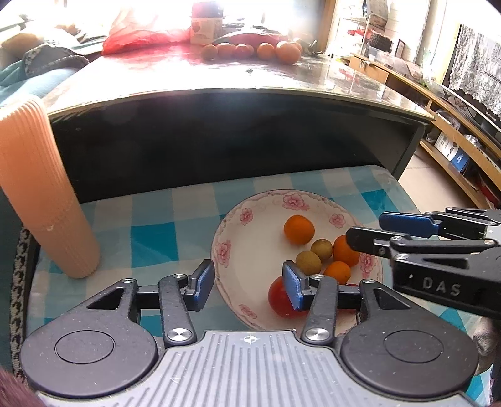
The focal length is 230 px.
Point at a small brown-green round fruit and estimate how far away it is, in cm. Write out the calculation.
Location: (322, 248)
Endpoints: (315, 241), (331, 256)
Size in the image = √((331 − 315)² + (256 − 241)²) = 22 px
Actual size ≈ 2.4 cm
Distance = focal length × actual size ÷ size in the image = 230 × 2.4 ÷ 22 = 25.1 cm
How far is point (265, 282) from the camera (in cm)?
23.2
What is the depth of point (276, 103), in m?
0.247
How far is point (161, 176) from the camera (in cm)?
28.6
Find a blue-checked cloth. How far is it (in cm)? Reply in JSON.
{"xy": [155, 235], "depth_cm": 26.1}
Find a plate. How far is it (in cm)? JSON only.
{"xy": [251, 248], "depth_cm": 25.6}
